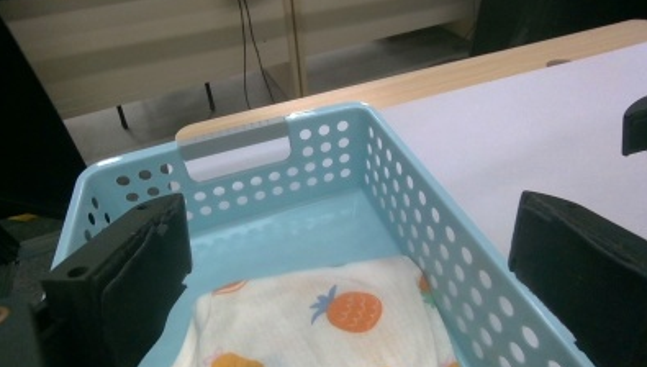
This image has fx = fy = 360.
Less than 16 inches between the lens and the cloth at (x=320, y=325)? Write 1 for yes and 0 for no.
Answer: 1
Less than 6 inches between the lens and pixel (x=261, y=135)? Write 1 for yes and 0 for no.
Answer: 0
Less than 48 inches between the lens and pixel (x=313, y=87)? Write 1 for yes and 0 for no.
Answer: 0
Less than 90 inches between the lens and pixel (x=9, y=238)? Write 1 for yes and 0 for no.
Answer: 1
Less than 1 inch between the lens and pixel (x=592, y=284)? Write 1 for yes and 0 for no.
Answer: 0
Less than 2 inches between the lens and pixel (x=580, y=269)? Write 1 for yes and 0 for no.
Answer: 0
How far away from the viewer does pixel (x=56, y=82) sit? (Unit: inches) A rough figure will do. Number only.
Answer: 45
